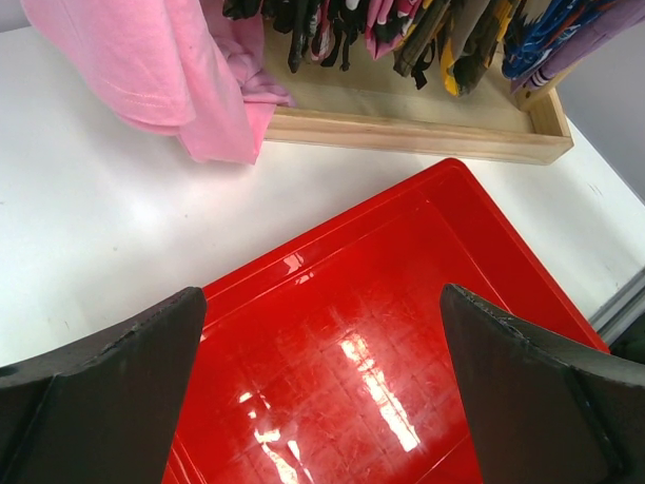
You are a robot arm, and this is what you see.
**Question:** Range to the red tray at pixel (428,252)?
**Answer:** 0.531 m

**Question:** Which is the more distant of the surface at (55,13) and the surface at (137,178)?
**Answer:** The surface at (137,178)

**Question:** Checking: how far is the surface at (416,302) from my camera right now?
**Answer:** 0.500 m

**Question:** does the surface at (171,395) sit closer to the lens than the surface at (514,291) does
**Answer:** Yes

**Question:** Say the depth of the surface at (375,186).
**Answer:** 0.556 m

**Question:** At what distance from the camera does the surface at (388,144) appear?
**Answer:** 0.567 m

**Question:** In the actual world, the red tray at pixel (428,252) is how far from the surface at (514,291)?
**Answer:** 0.115 m

